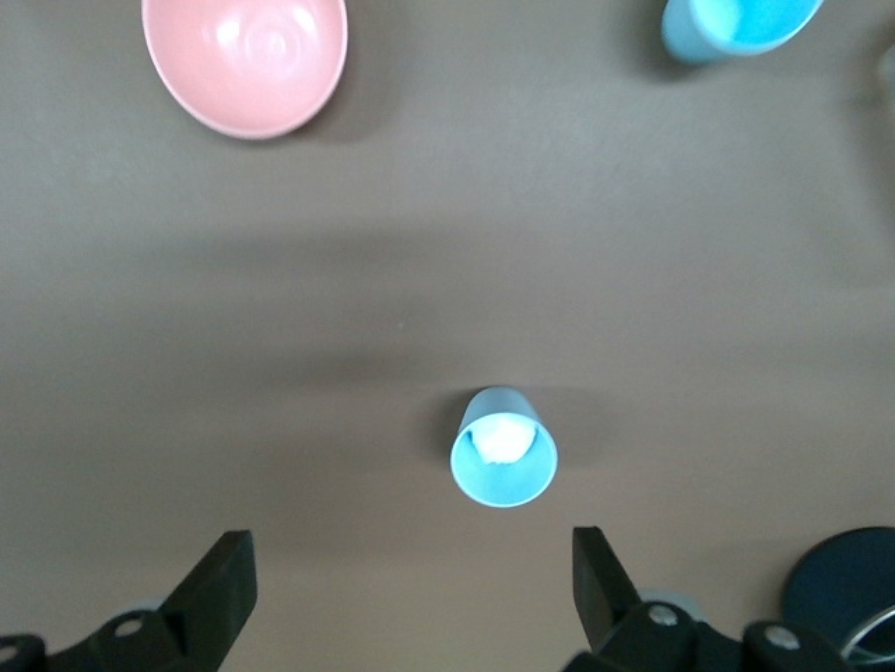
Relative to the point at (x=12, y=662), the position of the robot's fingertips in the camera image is higher.
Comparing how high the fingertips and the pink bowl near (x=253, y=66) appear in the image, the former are lower.
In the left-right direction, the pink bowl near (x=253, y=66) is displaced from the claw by 129 millimeters to the left.
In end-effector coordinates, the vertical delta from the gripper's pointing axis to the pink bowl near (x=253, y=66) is 228 millimeters up.
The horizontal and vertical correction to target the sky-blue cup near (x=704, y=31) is 165 millimeters to the right and 224 millimeters up.
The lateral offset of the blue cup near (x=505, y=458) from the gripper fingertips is 58 millimeters to the right.
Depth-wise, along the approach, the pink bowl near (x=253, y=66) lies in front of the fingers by 253 millimeters.
